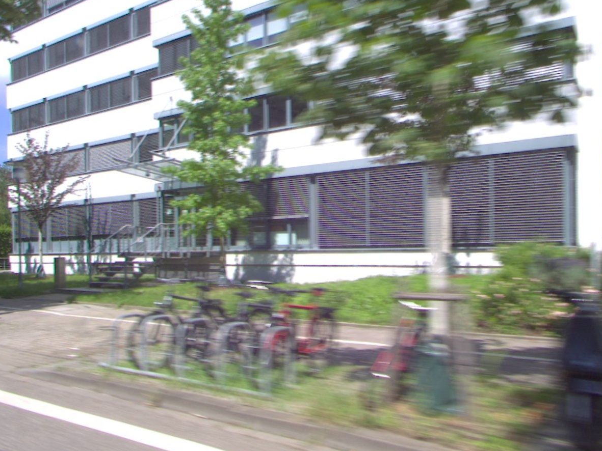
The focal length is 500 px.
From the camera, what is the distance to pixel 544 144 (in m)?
13.3

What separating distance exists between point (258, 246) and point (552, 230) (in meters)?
10.4

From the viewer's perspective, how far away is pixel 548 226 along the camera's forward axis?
526 inches

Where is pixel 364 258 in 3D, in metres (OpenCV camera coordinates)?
(2.12, 1.06, 16.55)

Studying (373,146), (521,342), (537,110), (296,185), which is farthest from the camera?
(296,185)

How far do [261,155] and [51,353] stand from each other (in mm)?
12299

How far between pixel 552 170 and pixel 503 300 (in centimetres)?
683

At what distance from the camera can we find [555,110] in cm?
479

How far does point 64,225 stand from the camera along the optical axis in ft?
97.8

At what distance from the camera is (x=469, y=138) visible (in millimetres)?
4420

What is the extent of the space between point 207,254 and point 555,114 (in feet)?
51.7

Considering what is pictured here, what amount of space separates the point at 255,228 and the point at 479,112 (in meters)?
16.0

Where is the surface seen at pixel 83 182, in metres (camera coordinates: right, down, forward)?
(-11.19, -2.11, 26.74)

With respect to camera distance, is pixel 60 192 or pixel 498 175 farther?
pixel 60 192

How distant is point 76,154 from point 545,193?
21454 mm

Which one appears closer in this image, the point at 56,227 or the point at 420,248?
the point at 420,248

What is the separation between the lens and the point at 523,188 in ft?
45.1

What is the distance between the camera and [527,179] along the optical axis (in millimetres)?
13696

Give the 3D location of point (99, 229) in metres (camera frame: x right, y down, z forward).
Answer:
(-10.93, 0.23, 27.97)

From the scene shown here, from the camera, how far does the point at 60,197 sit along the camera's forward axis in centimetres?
2571

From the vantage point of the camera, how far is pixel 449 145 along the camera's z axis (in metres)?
4.55

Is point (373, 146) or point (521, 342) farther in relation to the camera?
point (521, 342)

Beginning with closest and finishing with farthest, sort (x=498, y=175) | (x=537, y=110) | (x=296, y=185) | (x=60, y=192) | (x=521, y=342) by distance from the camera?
(x=537, y=110)
(x=521, y=342)
(x=498, y=175)
(x=296, y=185)
(x=60, y=192)
